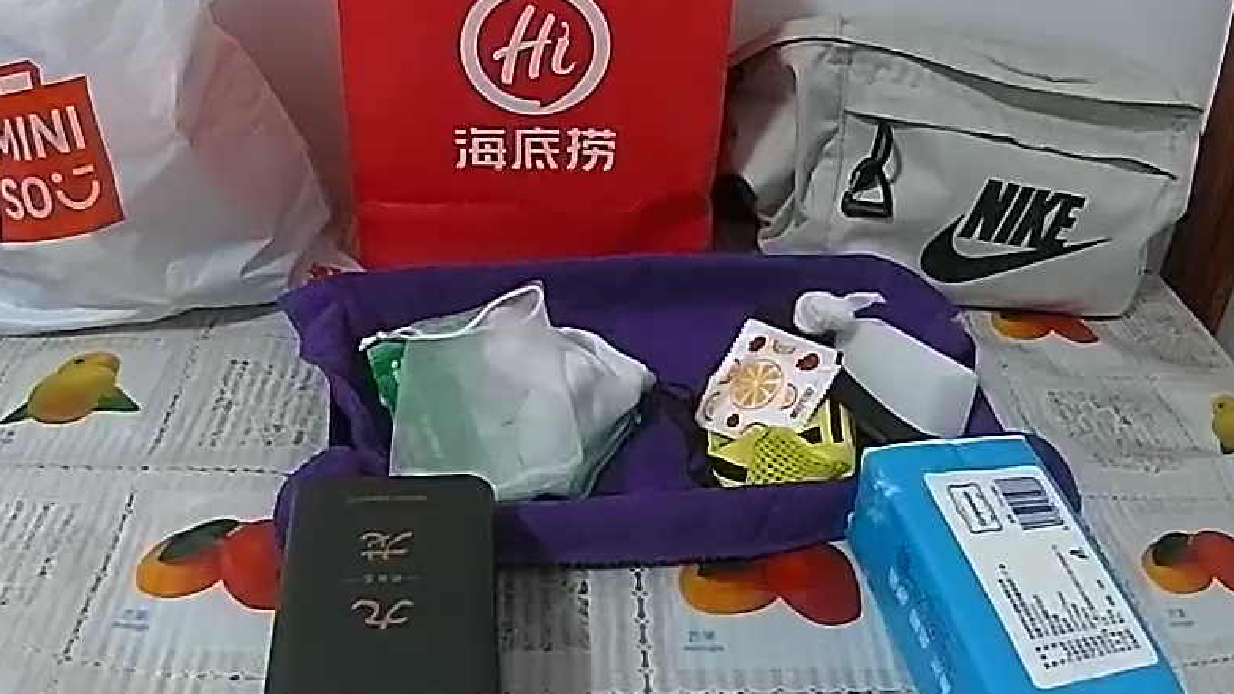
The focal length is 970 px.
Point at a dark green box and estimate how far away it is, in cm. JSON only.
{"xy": [387, 642], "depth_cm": 31.3}
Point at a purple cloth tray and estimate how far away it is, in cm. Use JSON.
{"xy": [419, 302], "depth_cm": 54.5}
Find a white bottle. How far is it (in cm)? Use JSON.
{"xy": [885, 358], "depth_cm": 47.1}
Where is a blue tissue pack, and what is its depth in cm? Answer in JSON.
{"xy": [1012, 603], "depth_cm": 34.2}
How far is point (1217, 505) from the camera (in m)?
0.481
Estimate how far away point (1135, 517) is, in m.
0.470
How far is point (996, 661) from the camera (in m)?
0.323
